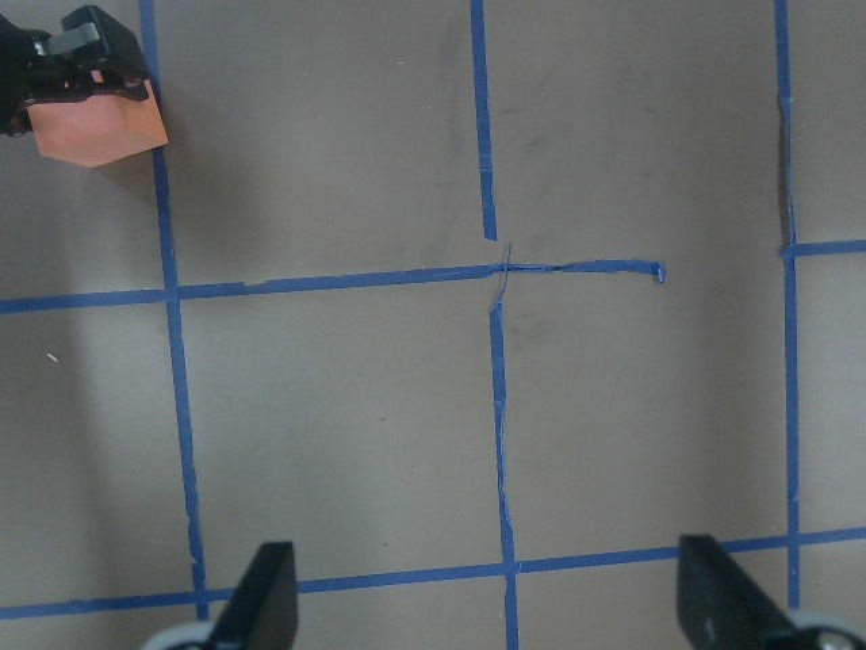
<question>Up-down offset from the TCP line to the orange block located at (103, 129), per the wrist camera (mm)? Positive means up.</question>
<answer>158</answer>
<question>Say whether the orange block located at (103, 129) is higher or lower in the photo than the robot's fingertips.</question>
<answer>Higher.</answer>
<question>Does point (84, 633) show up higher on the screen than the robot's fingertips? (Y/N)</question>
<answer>N.</answer>
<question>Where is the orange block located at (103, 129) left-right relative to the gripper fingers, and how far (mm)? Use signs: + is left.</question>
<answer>228</answer>
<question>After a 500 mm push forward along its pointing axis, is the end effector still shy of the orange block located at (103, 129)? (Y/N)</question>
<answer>N.</answer>
